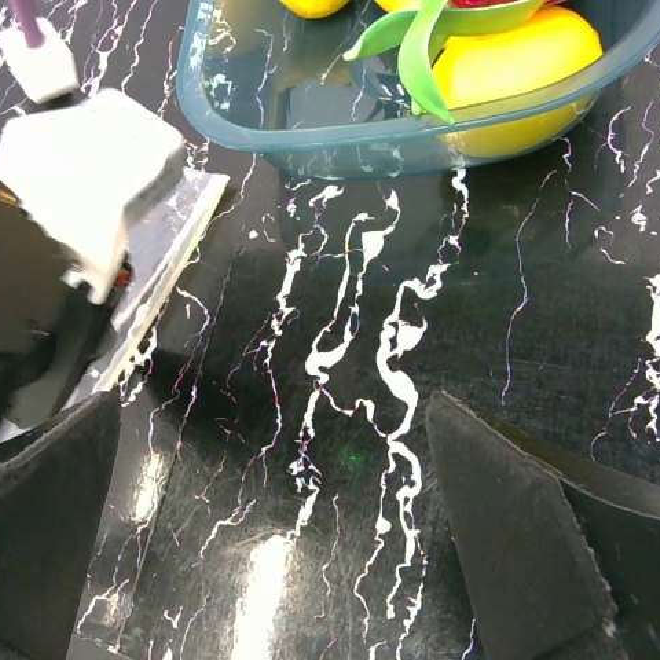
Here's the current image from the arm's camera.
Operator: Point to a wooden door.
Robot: I can't answer that: there isn't a wooden door in the photo.
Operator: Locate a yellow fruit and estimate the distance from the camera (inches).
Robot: <513, 62>, 9.4 inches
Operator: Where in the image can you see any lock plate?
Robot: I don't see any lock plate in this image.
